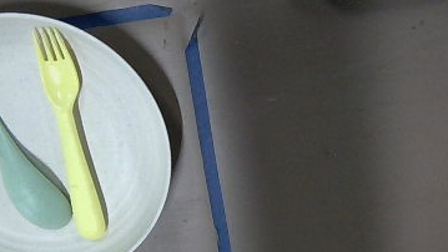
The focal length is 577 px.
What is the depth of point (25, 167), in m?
0.426
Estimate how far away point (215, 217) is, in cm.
45.3
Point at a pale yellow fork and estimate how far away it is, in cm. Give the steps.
Pixel: (70, 131)
Edges: (51, 27), (93, 239)
Span in the image = sqrt((93 - 51)**2 + (239 - 27)**2) = 216 px
Real span ~ 16.1 cm
Distance from the camera = focal length * real span / span in the image = 577 * 16.1 / 216 = 43.0 cm
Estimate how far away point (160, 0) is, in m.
0.403
